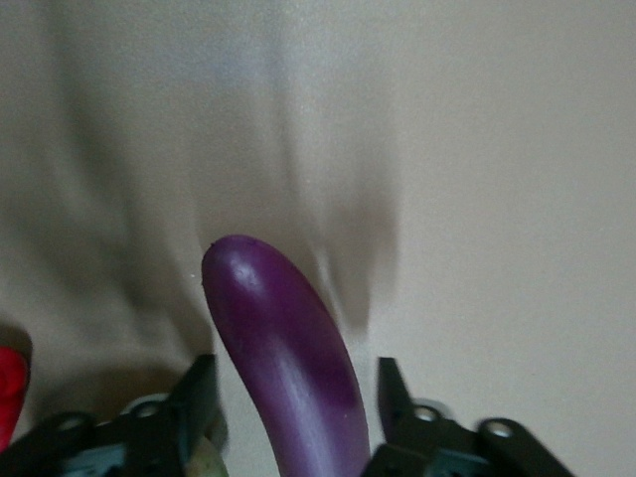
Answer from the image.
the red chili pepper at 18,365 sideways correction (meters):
0.10 to the left
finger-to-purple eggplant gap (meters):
0.05
